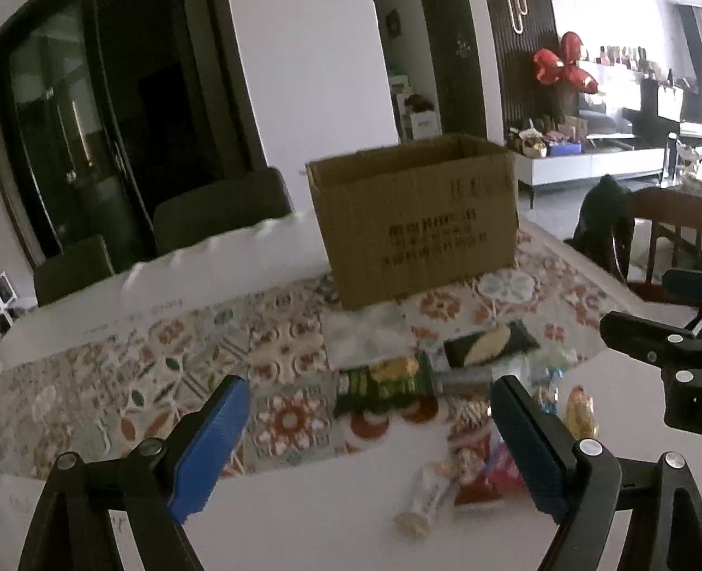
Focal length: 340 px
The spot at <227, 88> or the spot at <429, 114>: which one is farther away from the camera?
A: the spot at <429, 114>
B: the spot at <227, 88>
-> A
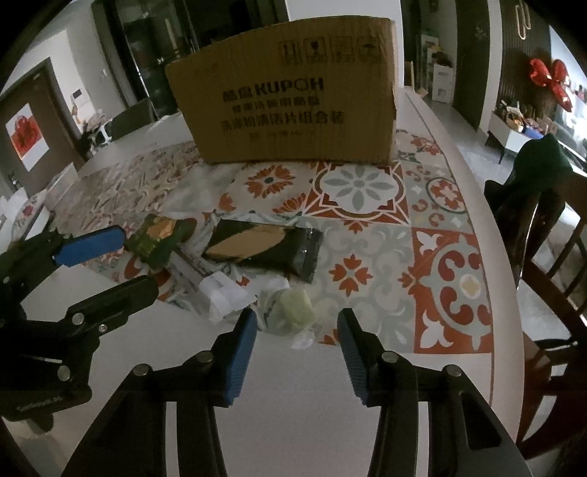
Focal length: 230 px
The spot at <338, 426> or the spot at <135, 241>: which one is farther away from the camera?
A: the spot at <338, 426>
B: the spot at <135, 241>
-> B
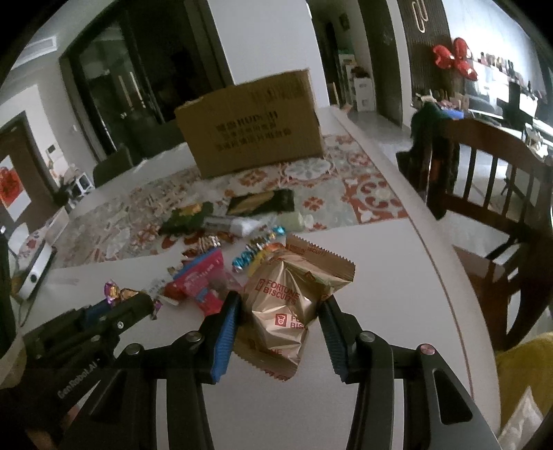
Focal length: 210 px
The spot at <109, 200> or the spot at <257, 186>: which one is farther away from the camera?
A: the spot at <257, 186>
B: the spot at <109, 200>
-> B
